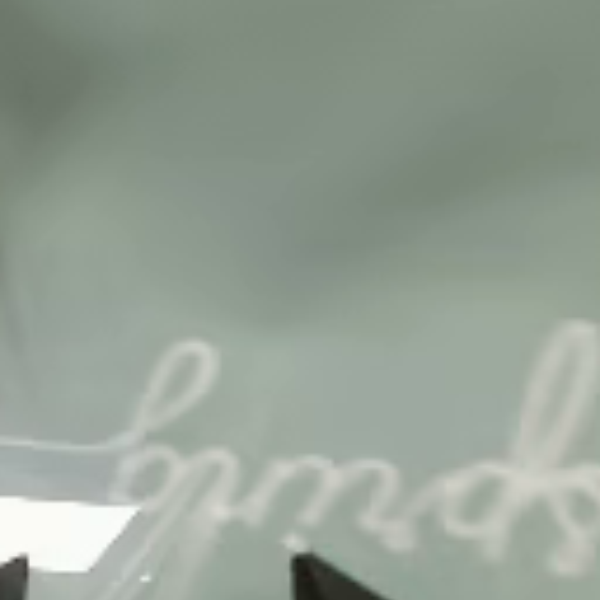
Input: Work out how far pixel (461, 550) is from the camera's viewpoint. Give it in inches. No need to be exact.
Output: 8 in
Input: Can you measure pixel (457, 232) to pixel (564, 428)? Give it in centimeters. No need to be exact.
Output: 4 cm
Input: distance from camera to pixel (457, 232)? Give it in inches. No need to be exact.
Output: 7 in
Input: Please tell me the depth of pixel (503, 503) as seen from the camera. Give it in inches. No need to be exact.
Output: 8 in
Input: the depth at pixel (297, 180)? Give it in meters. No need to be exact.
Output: 0.18 m
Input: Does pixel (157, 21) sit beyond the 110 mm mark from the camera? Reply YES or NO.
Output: YES
